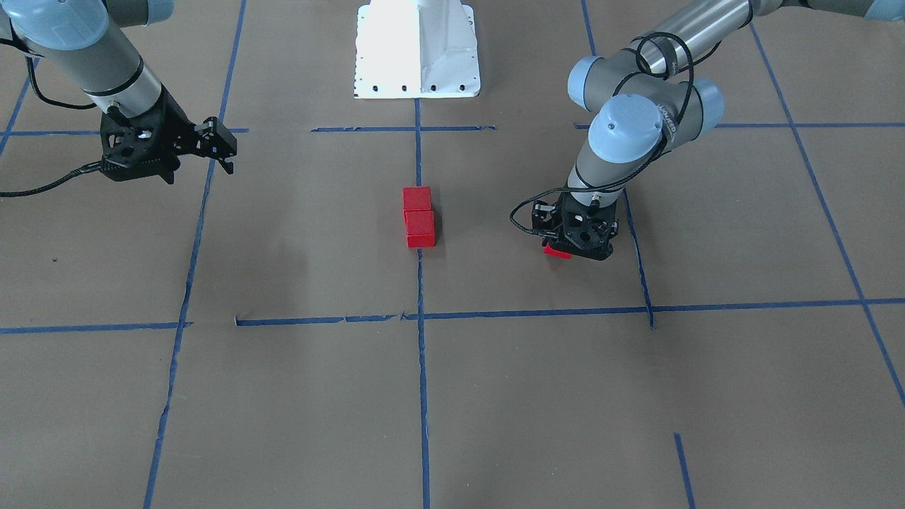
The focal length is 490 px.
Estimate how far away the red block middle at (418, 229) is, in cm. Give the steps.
Edges: (418, 211), (418, 247)
Actual size ≈ 6.5 cm
Size in the image = 247 − 211 = 36 px
Distance = focal length × actual size / size in the image = 490 × 6.5 / 36 = 88.5 cm
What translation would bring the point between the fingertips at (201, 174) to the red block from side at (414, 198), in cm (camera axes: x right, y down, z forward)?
32.0, 2.2, 11.8
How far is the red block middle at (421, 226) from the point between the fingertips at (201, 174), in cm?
35.4
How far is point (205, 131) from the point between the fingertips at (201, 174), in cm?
10.7
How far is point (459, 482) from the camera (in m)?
0.733
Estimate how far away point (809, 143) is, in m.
1.024
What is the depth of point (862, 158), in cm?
101.6
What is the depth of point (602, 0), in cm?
118.3
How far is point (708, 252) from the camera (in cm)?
91.7
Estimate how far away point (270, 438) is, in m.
0.749
